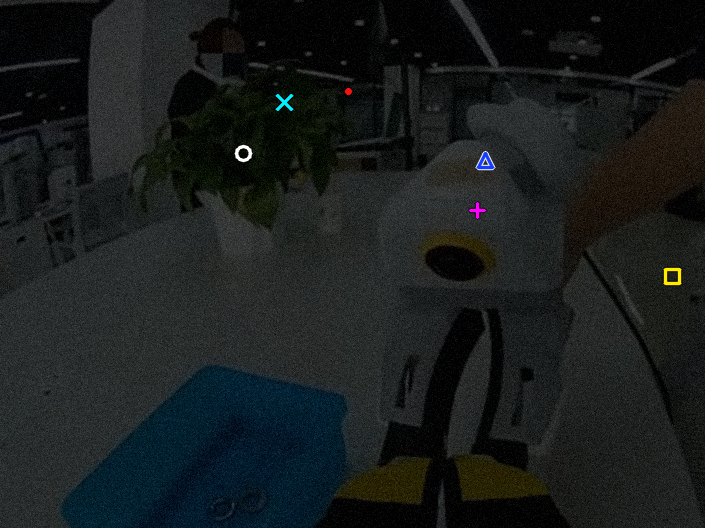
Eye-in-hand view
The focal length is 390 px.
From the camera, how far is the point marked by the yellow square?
The depth is 223.9 cm.
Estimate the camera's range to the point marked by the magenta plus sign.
About 12.6 cm.
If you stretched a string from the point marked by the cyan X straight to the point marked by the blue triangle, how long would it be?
Close to 57.9 cm.
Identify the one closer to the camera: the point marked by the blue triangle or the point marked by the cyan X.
Should be the point marked by the blue triangle.
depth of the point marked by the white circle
59.8 cm from the camera.
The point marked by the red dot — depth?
About 524.7 cm.
